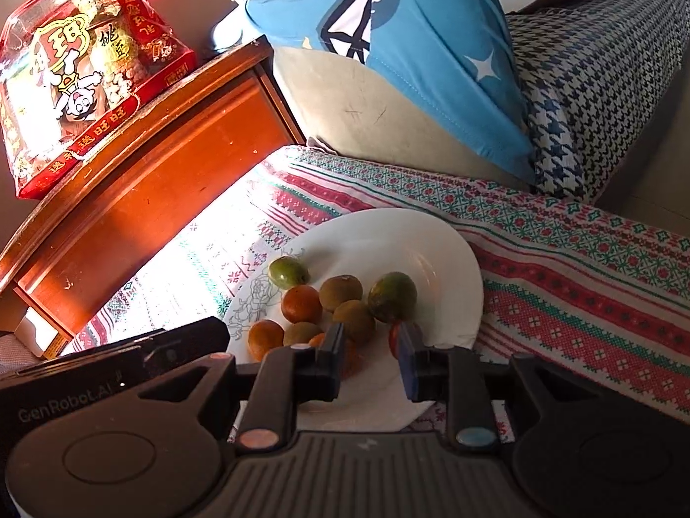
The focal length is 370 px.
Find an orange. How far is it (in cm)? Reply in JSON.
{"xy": [301, 305], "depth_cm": 24.5}
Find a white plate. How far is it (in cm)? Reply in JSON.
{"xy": [365, 244], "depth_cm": 29.2}
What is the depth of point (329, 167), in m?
0.404
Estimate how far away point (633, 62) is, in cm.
41.7
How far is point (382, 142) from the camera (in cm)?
36.4
